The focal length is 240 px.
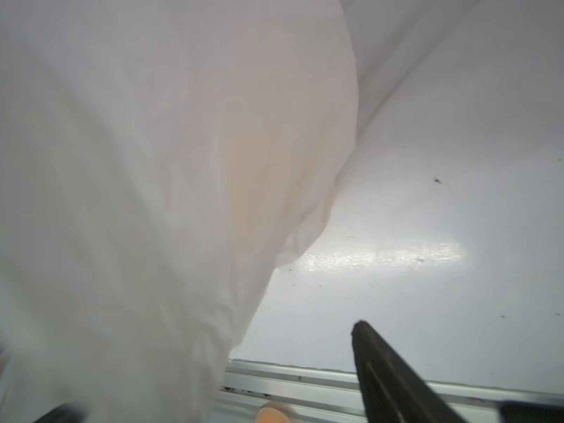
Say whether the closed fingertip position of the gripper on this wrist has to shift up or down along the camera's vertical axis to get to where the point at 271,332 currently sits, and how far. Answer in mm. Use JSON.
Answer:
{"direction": "down", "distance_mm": 79}

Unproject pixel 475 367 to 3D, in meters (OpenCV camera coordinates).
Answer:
(0.151, 0.115, 0.207)

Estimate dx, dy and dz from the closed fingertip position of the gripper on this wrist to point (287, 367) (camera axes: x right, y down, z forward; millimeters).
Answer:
(14, 118, 180)

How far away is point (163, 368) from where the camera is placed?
0.082m

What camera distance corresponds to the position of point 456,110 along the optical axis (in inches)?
6.62

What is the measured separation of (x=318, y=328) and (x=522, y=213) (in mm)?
180

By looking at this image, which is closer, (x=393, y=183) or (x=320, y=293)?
(x=393, y=183)

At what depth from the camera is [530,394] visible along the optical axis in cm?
20.0

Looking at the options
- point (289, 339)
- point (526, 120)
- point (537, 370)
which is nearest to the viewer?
point (526, 120)

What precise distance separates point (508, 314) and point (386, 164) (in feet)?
0.437

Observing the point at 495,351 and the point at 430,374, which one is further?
the point at 430,374

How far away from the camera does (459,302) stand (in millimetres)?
199

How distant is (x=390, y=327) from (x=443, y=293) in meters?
0.052

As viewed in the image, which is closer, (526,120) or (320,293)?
(526,120)

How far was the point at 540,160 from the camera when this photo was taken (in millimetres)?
162

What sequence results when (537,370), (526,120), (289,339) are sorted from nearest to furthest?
(526,120) < (537,370) < (289,339)

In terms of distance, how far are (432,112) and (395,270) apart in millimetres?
116

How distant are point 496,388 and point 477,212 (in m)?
0.134

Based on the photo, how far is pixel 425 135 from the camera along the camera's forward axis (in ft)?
0.581

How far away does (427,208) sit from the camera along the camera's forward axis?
7.44 inches

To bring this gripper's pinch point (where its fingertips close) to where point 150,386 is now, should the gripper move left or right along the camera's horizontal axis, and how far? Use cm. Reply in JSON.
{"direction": "left", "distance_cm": 3.5}

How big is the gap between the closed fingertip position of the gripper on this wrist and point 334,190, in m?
0.138

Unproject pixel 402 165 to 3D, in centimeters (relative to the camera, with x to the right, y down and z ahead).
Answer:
(9.0, -3.3, 18.7)

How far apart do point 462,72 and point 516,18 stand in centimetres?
3.3

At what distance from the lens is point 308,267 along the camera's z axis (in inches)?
9.22

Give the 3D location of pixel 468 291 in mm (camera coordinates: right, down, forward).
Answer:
(139, 56, 195)

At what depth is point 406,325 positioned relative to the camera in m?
0.217
